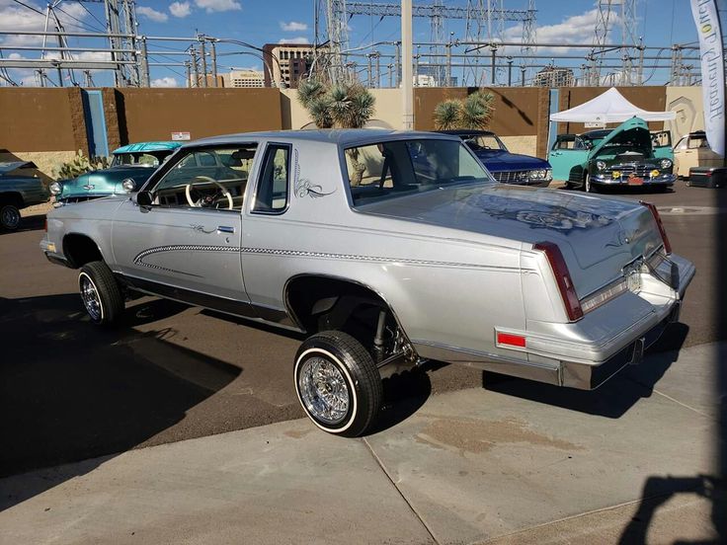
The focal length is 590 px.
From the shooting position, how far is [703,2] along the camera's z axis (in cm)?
1370

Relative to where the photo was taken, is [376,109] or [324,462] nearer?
[324,462]

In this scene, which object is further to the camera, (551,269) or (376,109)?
(376,109)

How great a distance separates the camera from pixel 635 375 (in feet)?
14.4

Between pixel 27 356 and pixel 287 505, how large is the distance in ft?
10.7

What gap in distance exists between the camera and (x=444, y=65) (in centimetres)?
2455

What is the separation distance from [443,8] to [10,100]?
128 feet

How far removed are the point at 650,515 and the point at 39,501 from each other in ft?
9.98

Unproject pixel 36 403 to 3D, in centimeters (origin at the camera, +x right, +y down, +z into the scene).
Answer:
(-231, 92, 415)

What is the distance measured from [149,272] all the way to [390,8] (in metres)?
48.2

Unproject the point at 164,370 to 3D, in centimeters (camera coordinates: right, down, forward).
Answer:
(-159, 78, 468)

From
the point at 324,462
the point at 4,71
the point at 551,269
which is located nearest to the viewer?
the point at 551,269

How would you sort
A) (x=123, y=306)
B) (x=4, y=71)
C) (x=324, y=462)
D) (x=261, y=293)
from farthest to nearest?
1. (x=4, y=71)
2. (x=123, y=306)
3. (x=261, y=293)
4. (x=324, y=462)

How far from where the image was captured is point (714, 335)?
5.16 metres

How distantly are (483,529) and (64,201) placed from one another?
11385 mm

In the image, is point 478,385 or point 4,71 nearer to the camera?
point 478,385

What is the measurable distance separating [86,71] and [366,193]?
2208cm

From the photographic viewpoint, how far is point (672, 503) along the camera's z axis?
288cm

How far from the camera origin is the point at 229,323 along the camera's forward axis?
5.88 meters

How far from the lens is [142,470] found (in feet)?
10.8

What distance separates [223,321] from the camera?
19.5ft

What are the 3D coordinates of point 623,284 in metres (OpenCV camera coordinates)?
(1.50, 0.07, 3.39)

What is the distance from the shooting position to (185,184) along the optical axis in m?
5.69
